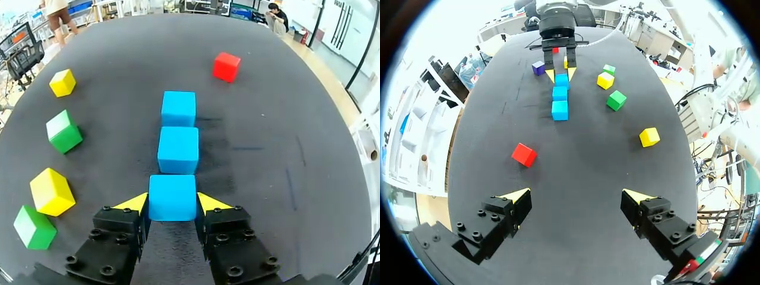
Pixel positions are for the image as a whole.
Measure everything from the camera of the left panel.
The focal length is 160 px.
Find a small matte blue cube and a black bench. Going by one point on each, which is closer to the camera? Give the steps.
Small matte blue cube: at (172, 191), depth ≈ 9.5 cm
Black bench: at (286, 150), depth ≈ 14.9 cm
Compare the depths: 9.5 < 14.9
Answer: small matte blue cube
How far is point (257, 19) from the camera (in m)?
2.843
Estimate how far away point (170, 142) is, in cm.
12.1
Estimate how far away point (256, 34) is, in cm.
35.0
